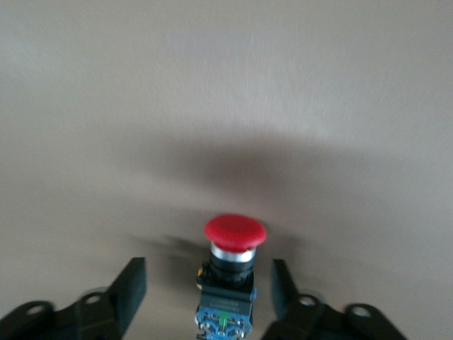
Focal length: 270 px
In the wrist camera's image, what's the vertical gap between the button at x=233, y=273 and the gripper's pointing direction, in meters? Down by 0.003 m.
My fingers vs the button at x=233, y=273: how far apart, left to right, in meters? Right by 0.014 m.
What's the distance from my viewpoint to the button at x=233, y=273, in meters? 0.168 m.
